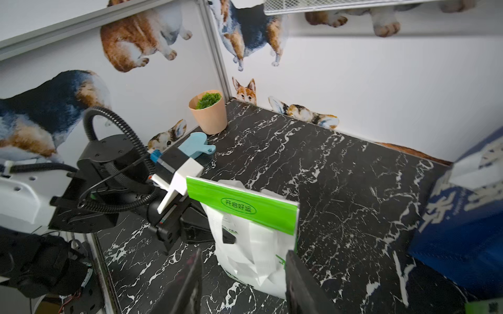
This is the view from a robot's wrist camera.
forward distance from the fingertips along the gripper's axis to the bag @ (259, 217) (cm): 5.5
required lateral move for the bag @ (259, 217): right
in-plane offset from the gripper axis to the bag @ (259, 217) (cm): right: 1.2, then down: 2.4
